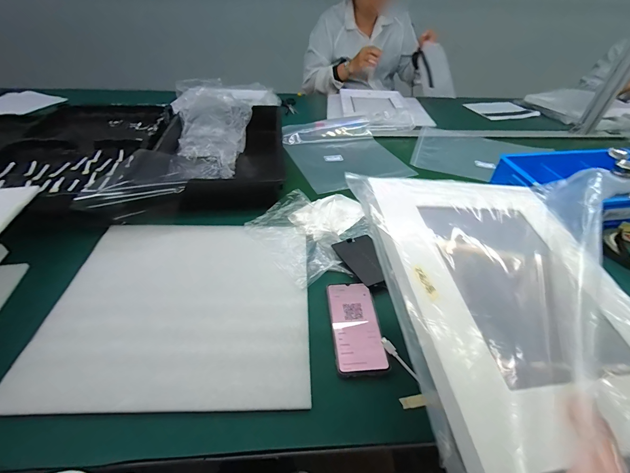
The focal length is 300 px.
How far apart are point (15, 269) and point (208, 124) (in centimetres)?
49.0

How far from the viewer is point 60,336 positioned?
1.386 ft

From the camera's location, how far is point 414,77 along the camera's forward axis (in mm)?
1399

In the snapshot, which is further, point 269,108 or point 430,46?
point 430,46

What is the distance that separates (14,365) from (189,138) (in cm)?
56.1

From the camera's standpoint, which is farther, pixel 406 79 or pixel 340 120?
pixel 406 79

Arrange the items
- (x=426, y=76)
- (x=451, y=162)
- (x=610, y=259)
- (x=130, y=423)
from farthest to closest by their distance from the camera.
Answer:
1. (x=426, y=76)
2. (x=451, y=162)
3. (x=610, y=259)
4. (x=130, y=423)

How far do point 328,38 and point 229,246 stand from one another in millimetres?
1225

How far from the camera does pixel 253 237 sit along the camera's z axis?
0.57 m

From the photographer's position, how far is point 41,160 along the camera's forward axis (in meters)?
0.67

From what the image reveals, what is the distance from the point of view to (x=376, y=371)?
0.39 meters

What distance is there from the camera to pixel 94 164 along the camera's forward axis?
0.66 meters

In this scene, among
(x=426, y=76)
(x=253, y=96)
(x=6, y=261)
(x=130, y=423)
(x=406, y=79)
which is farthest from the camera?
(x=406, y=79)

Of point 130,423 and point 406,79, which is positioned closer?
point 130,423

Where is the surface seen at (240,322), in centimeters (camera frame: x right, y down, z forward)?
(-10.9, 12.7, 44.3)

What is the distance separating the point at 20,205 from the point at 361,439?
616mm

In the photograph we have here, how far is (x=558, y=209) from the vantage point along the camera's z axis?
0.38m

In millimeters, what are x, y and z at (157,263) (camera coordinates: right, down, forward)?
(-272, 47, 517)

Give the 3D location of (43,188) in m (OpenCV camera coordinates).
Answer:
(-0.517, -0.092, 0.572)

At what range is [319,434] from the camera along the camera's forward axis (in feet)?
1.14

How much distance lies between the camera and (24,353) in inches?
15.83

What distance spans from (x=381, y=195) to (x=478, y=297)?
0.15 meters

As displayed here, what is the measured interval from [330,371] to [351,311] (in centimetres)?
9.6
